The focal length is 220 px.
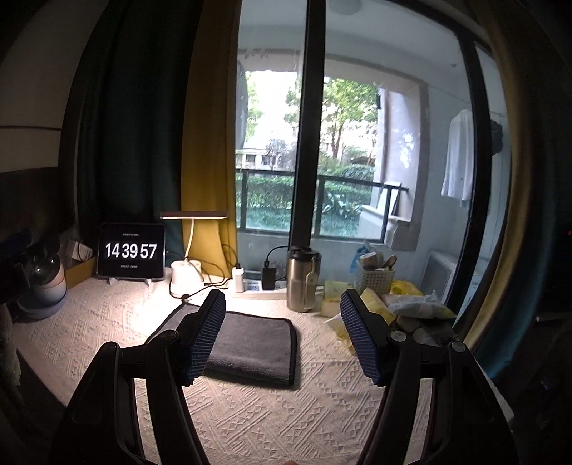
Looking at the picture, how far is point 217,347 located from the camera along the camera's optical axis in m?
0.39

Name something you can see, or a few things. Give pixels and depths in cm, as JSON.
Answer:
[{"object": "basket", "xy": [375, 279], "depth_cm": 56.3}, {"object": "steel tumbler", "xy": [304, 279], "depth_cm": 53.0}]

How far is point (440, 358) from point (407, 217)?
238.2cm

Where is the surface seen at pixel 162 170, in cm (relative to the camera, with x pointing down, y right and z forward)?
(-19.4, -36.7, 58.2)

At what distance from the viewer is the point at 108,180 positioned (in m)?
0.59

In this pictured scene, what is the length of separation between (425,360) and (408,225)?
233.0 cm

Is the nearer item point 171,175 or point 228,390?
point 228,390

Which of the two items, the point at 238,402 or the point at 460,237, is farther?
the point at 460,237

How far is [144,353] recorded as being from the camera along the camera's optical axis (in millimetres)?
64

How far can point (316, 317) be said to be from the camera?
54.1 centimetres

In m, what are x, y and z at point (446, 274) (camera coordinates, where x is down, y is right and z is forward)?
(0.401, 1.627, 1.723)

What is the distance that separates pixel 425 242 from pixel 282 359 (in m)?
2.32

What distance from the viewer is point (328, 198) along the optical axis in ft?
5.85

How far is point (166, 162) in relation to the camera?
1.880ft

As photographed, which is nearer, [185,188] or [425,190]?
[185,188]

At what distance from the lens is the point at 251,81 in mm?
827

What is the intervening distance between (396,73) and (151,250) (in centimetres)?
229.2

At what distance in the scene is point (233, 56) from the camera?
1.462 ft
